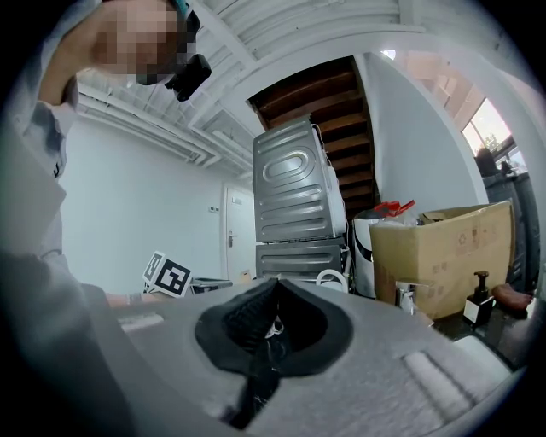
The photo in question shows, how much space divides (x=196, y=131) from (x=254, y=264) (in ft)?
9.215

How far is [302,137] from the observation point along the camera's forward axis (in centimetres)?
75.7

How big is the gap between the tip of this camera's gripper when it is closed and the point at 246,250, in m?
2.844

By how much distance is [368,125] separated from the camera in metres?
1.173

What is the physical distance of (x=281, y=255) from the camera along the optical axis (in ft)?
2.346

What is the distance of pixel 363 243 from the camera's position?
43.44 inches

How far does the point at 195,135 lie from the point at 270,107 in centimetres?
113.5

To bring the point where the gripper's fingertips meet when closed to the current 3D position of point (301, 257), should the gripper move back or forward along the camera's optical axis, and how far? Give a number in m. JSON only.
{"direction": "forward", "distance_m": 0.552}

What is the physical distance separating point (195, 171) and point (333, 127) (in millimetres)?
2201

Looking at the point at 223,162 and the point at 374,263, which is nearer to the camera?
the point at 374,263

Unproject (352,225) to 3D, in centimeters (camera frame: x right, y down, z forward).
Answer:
(86.9, 13.4, 134.2)

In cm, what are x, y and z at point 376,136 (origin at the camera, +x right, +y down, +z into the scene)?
(133.7, -104.2, 130.7)

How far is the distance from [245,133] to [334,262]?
216.8cm

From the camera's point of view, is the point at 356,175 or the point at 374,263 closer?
the point at 374,263

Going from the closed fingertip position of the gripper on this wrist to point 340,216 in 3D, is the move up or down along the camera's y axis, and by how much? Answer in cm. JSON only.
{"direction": "up", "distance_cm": 4.1}

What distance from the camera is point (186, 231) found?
1.695m

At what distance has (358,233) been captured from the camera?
3.909ft

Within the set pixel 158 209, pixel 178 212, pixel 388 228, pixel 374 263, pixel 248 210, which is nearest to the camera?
pixel 388 228

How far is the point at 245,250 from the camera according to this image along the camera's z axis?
106.83 inches

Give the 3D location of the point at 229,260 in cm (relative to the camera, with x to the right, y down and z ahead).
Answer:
(-90.5, 89.1, 229.1)

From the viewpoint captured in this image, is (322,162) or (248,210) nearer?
(322,162)

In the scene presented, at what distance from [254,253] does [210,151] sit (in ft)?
7.588

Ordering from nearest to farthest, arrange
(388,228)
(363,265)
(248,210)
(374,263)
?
(388,228)
(374,263)
(363,265)
(248,210)

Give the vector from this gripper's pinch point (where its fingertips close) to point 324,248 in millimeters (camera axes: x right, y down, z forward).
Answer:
(247, 121, 503)

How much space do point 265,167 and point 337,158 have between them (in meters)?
1.376

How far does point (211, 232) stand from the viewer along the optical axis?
207.1 cm

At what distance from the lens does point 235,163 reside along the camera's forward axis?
2.519 m
